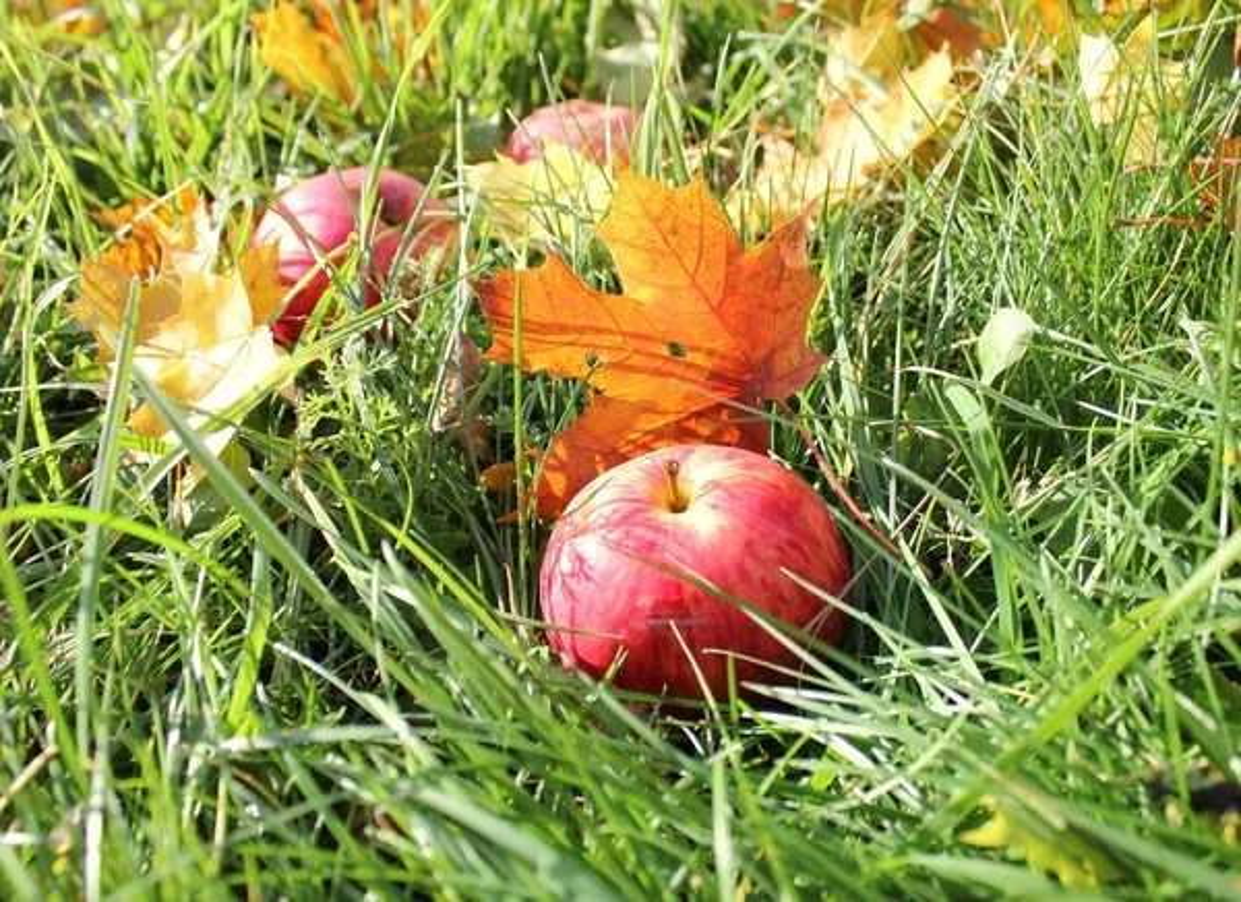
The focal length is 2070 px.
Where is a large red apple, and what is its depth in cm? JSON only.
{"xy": [673, 561], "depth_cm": 54.3}
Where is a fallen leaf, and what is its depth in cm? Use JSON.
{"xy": [662, 334], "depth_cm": 59.4}
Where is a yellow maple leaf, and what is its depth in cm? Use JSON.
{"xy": [191, 332], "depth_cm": 64.0}
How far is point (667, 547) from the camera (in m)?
0.545
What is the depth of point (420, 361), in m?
0.648
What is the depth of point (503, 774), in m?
0.488
